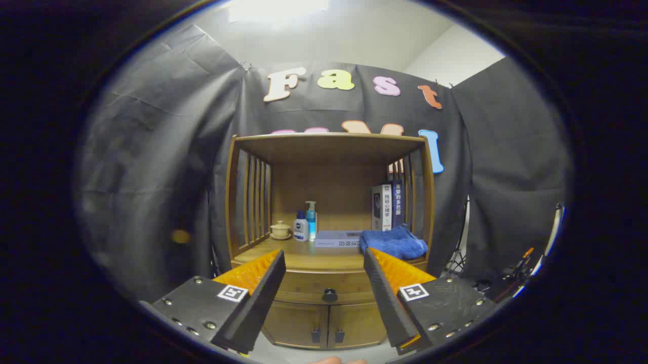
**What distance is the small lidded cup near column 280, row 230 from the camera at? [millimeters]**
614

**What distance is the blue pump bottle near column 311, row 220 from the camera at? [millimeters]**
642

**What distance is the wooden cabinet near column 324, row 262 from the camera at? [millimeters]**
415

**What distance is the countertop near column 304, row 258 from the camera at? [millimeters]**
441

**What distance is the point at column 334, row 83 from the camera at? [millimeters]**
879

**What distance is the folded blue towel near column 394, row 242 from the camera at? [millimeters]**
404

